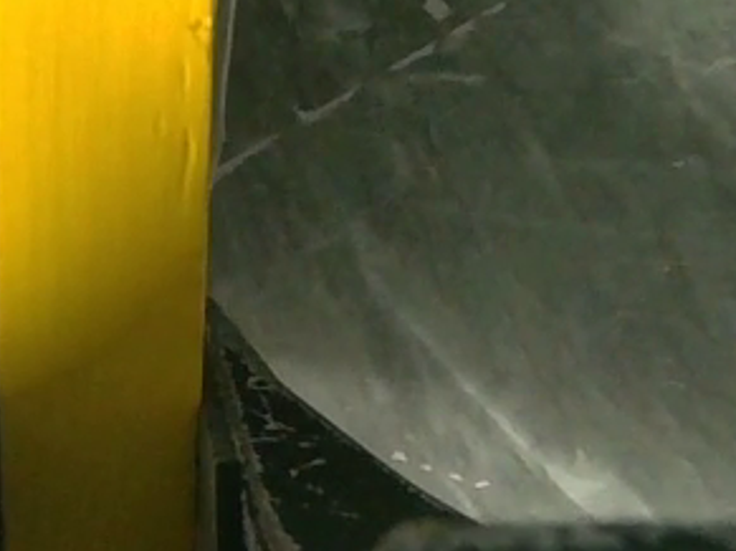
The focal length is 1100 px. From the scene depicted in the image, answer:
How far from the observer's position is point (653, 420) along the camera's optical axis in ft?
0.860

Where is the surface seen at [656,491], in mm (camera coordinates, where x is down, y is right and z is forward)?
(48, 62, 266)

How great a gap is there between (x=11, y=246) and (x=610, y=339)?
7.48 inches

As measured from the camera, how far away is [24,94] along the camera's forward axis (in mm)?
91

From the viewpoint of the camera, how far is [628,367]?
0.863 ft

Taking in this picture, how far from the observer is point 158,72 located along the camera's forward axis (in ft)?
0.305

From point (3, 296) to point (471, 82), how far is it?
0.636 feet

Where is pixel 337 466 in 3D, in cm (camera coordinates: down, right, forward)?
(1.5, -0.3, 9.0)

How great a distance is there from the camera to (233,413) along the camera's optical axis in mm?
101

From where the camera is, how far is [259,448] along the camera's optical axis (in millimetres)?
92

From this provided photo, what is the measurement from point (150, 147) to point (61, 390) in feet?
0.084

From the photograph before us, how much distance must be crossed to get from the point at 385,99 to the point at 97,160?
21.0 cm

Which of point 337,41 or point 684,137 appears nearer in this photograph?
point 684,137

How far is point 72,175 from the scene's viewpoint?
3.73 inches

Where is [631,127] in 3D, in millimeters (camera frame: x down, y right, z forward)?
(-32, 55, 249)

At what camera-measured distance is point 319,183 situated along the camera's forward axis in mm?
326

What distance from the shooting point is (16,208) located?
9.5 cm

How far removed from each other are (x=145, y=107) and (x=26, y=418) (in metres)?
0.033

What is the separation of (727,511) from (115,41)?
201 millimetres
